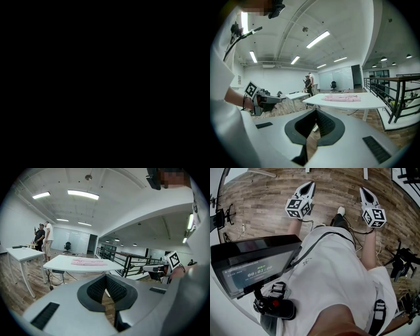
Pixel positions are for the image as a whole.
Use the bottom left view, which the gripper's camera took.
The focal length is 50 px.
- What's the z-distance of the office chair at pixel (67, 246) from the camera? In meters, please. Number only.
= 4.20
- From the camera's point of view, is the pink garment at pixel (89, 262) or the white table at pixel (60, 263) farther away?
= pink garment
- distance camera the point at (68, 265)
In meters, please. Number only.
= 0.55
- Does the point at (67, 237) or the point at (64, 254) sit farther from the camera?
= point at (67, 237)
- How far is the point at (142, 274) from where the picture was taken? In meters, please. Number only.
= 2.20
